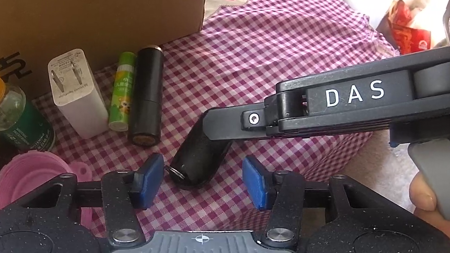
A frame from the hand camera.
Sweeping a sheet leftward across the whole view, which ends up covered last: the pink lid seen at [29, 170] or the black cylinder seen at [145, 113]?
the pink lid

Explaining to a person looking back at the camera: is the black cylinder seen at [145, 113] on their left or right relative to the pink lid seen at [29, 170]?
left

